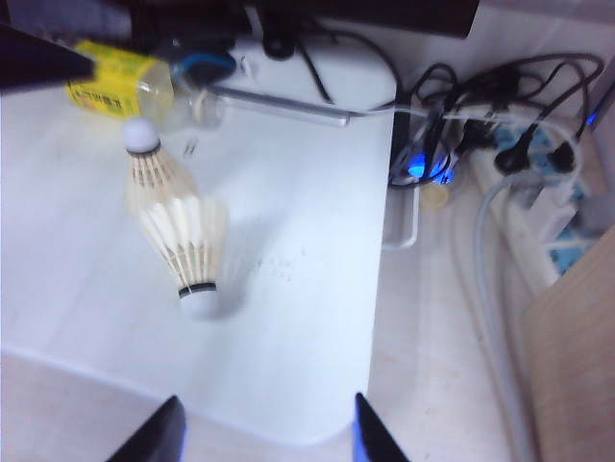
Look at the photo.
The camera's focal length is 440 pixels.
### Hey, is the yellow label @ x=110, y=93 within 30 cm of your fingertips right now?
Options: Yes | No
No

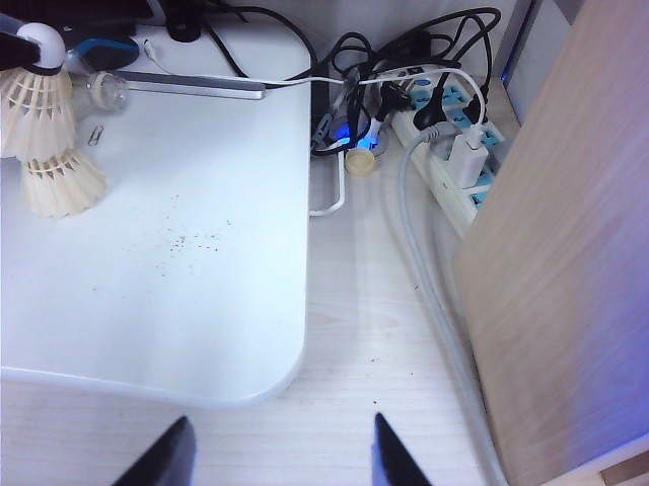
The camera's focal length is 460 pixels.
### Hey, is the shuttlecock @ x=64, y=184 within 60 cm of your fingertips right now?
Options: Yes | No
Yes

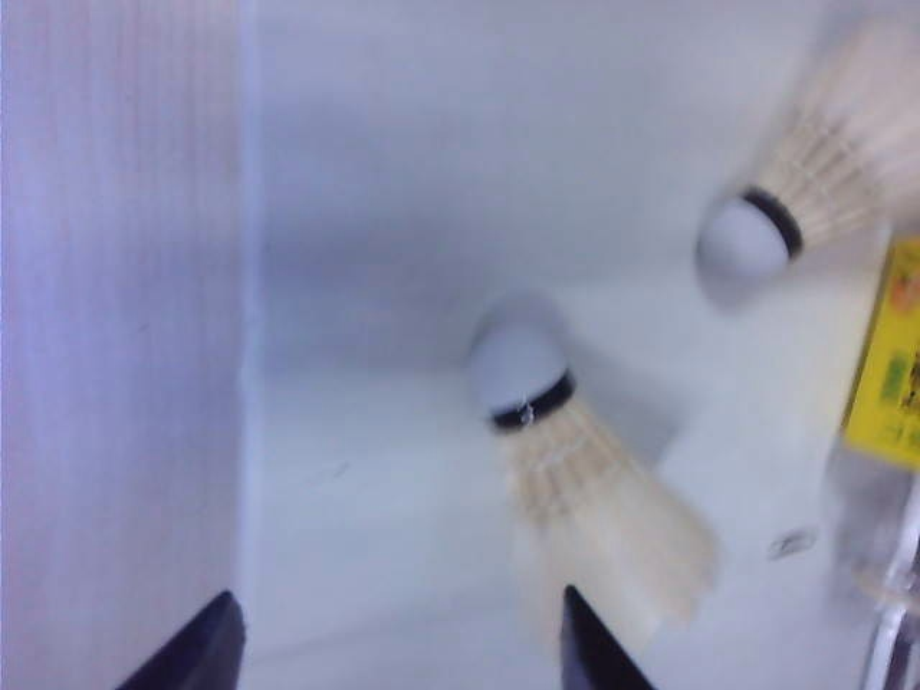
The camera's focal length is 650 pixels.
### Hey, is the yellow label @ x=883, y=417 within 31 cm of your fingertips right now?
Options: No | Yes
Yes

